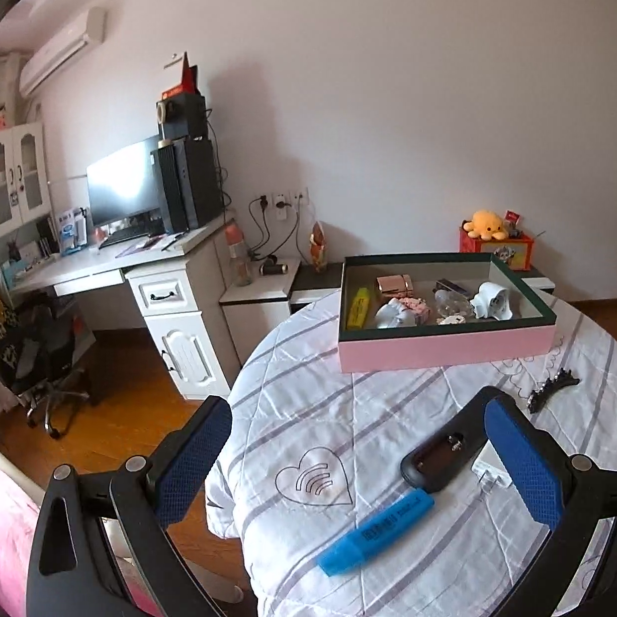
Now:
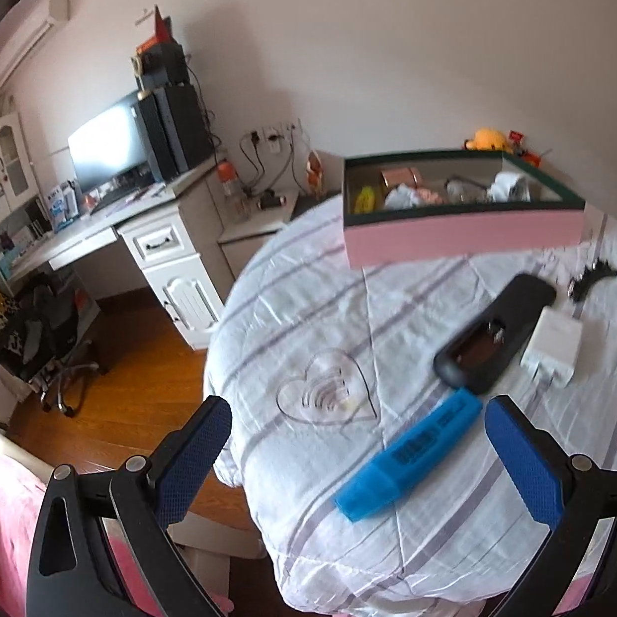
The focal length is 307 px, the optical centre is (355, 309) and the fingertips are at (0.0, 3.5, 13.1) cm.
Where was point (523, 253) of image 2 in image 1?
[494, 365]
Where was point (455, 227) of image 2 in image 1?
[434, 343]
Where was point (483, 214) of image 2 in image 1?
[460, 333]
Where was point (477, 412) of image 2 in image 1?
[428, 506]
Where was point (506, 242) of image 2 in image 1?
[479, 355]
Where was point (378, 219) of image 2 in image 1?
[368, 336]
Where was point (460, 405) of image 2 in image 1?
[416, 501]
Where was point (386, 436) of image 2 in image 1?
[358, 518]
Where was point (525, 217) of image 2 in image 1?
[498, 334]
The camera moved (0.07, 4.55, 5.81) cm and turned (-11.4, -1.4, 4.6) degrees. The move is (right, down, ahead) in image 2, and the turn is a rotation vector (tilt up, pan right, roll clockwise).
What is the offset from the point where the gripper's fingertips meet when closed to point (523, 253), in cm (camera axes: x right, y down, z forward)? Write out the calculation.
In image 1: (494, 365)
Lens distortion: too large to triangulate
Estimated depth ≈ 29.2 cm
Right of the camera ≈ 18.2 cm
Down from the camera ≈ -6.1 cm
From the fingertips = (right, down, depth) − fingertips = (18.2, -6.1, 29.2) − (0.0, 3.5, 13.1) = (18.2, -9.6, 16.1) cm
Between the fingers? no
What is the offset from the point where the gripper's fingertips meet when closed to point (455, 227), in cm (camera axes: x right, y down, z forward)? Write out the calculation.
In image 1: (434, 343)
Lens distortion: too large to triangulate
Estimated depth ≈ 28.3 cm
Right of the camera ≈ 9.8 cm
Down from the camera ≈ -8.0 cm
From the fingertips = (right, down, depth) − fingertips = (9.8, -8.0, 28.3) − (0.0, 3.5, 13.1) = (9.8, -11.5, 15.2) cm
Between the fingers? no
